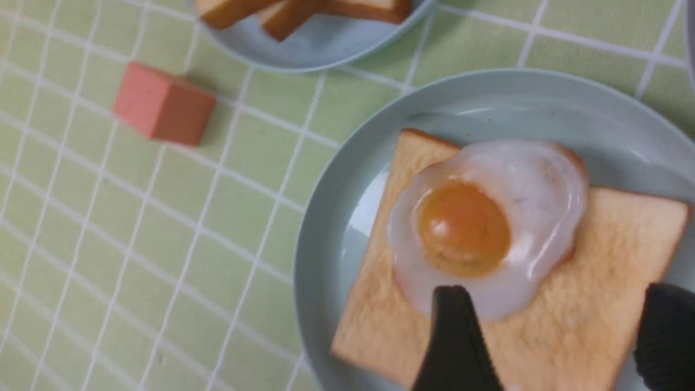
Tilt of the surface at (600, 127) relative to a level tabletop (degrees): 48 deg
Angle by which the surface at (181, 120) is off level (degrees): 81 deg
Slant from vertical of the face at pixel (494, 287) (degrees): 88 deg
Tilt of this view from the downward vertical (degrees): 27 deg
